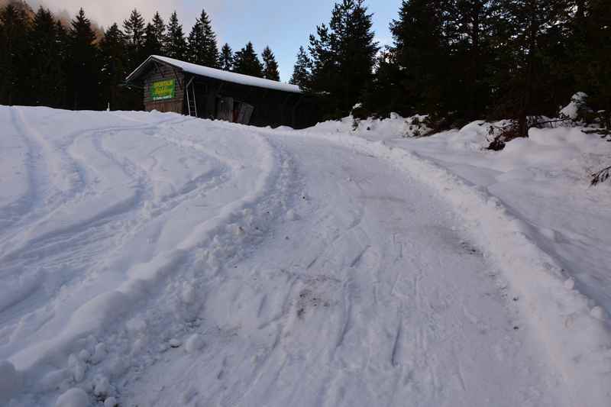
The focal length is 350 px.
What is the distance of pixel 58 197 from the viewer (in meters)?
4.25

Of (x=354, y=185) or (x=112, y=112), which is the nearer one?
(x=354, y=185)

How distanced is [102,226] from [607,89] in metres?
6.69

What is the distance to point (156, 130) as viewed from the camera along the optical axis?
10.1 meters

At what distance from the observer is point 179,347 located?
210 cm

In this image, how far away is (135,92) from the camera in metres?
40.2

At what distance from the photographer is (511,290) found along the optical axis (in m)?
2.82

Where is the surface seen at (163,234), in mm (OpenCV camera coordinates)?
(-1384, 306, 3465)

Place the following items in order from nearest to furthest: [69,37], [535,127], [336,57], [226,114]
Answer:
[535,127], [336,57], [226,114], [69,37]

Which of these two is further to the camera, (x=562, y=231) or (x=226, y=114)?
(x=226, y=114)

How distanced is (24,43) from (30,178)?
143ft

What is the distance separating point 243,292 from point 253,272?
30 centimetres

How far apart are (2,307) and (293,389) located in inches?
76.9

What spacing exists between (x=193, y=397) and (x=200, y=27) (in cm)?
5713

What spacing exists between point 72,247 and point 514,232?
424 cm

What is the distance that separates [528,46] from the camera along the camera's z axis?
7.61 m

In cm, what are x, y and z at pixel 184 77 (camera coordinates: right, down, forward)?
(-704, -733, 2064)

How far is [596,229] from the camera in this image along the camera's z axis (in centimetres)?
417

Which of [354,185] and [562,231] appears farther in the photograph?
[354,185]

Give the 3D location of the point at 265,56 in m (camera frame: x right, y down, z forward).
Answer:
(-6.04, -22.09, 53.44)

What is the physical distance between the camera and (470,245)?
366cm

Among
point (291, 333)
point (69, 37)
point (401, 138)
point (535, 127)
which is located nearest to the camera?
point (291, 333)

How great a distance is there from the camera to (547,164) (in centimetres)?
655
